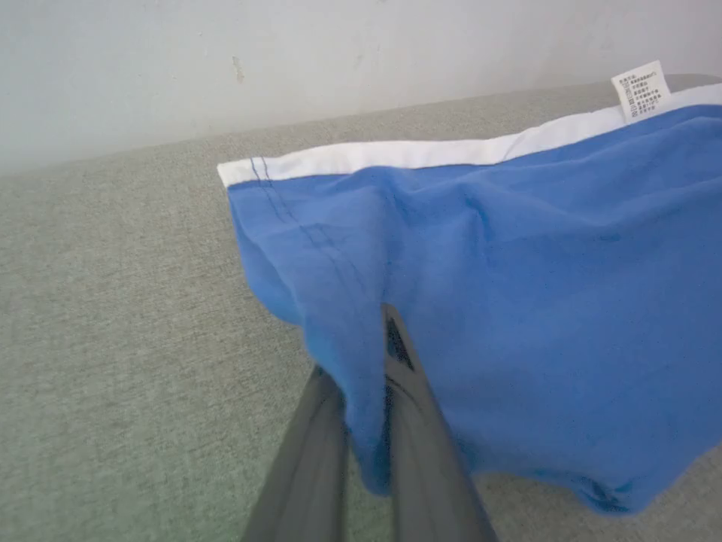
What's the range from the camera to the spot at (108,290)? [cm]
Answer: approximately 15.6 centimeters
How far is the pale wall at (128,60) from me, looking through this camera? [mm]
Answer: approximately 274 millimeters
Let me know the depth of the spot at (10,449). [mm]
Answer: approximately 115 millimeters
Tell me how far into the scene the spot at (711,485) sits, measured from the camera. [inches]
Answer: approximately 4.5 inches
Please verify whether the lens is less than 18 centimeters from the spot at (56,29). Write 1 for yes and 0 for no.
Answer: 0
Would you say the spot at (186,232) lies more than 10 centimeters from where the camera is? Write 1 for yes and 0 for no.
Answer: 1
